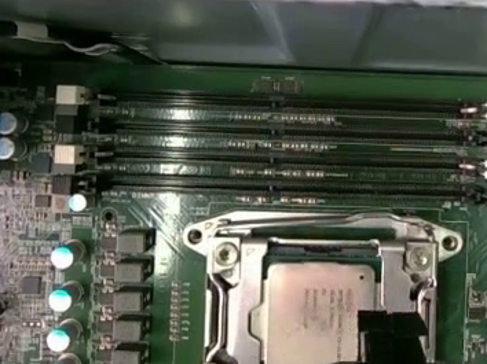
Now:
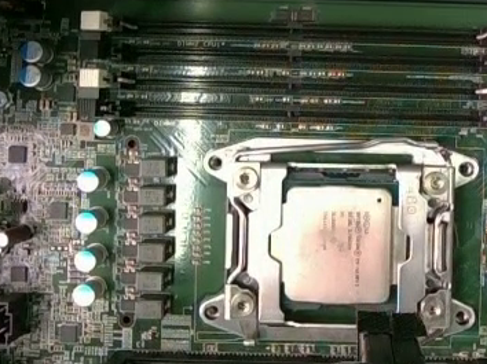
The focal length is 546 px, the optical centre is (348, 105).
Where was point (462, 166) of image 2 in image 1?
[446, 240]
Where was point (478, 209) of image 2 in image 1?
[461, 283]
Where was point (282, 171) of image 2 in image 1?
[263, 246]
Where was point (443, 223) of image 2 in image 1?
[426, 299]
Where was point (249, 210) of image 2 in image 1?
[229, 286]
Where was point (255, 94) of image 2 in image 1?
[236, 166]
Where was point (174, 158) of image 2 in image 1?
[152, 231]
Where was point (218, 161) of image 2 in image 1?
[197, 234]
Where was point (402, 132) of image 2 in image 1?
[385, 206]
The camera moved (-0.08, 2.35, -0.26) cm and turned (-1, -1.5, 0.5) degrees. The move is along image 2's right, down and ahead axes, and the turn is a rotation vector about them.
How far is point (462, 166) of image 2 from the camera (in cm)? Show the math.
In image 1: (446, 240)
Lens distortion: small
Without the rotation = (446, 240) rotated by (1, 1.5, -0.5) degrees = (462, 230)
Parallax in y = 230 - 166 = 64 px
Pixels from centre = 230 - 105 = 125 px
Depth = (focal length * move down - pixels from centre * move ahead) / parallax = (546 * 2.35 - 125 * (-0.26)) / 64 = (1283.1 - (-32.5)) / 64 = 1315.6 / 64 = 20.6 cm
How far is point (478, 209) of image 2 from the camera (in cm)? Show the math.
In image 1: (461, 283)
Lens distortion: small
Without the rotation = (461, 283) rotated by (1, 1.5, -0.5) degrees = (477, 272)
Parallax in y = 272 - 209 = 63 px
Pixels from centre = 272 - 105 = 167 px
Depth = (focal length * move down - pixels from centre * move ahead) / parallax = (546 * 2.35 - 167 * (-0.26)) / 63 = (1283.1 - (-43.42)) / 63 = 1326.52 / 63 = 21.1 cm
